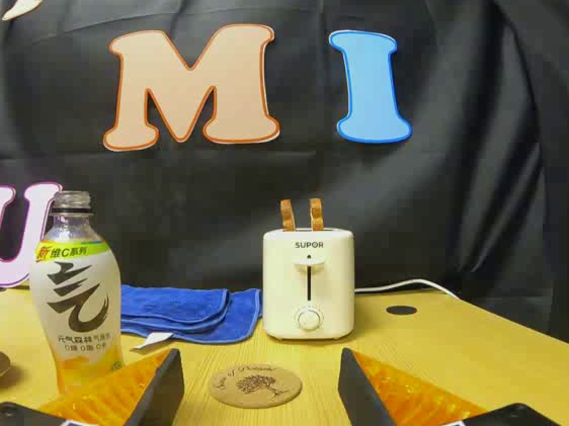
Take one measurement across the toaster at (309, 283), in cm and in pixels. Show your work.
Actual size ≈ 12.1 cm
Opposite edges: (262, 283), (353, 283)
Size in pixels = 353 - 262 = 91 px
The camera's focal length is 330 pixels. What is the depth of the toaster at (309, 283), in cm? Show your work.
Distance from the camera = focal length · actual size / size in pixels = 330 · 12.1 / 91 = 43.9 cm
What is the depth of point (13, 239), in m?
0.693
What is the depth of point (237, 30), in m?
0.674
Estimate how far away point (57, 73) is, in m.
0.672
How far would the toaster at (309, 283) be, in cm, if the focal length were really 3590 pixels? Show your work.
Distance from the camera = focal length · actual size / size in pixels = 3590 · 12.1 / 91 = 477.4 cm
